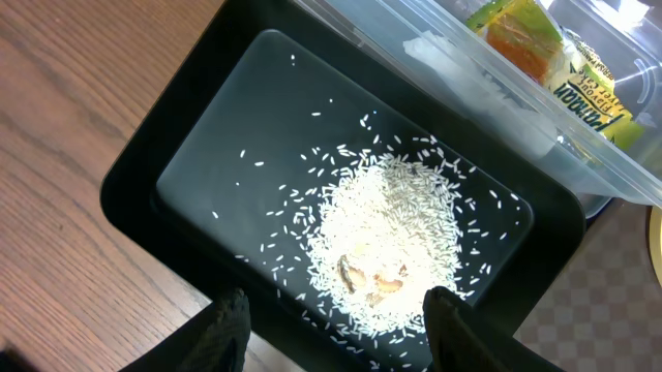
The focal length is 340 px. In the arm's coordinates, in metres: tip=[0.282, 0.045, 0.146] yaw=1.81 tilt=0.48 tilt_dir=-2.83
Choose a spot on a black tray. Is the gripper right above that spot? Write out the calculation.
Black tray: at (199, 190)
Where the gripper would land: (338, 238)
Gap right in the picture ~ -0.108 m
Gap up in the picture ~ 0.034 m
Picture right, in the arm's axes = (cos(yaw), sin(yaw)) = (cos(1.81), sin(1.81)) = (-0.237, 0.972)
Picture up, in the arm's axes = (-sin(yaw), cos(yaw)) = (-0.972, -0.237)
Move = gap right * picture right + gap up * picture up = -0.108 * (-0.237, 0.972) + 0.034 * (-0.972, -0.237) = (-0.007, -0.113) m
Goal = tip + move = (0.282, 0.045) + (-0.007, -0.113) = (0.275, -0.068) m
Length of the move = sqrt((-0.007)**2 + (-0.113)**2) = 0.113 m
Lined up (within 0.02 m)? 0.113 >= 0.02, so no
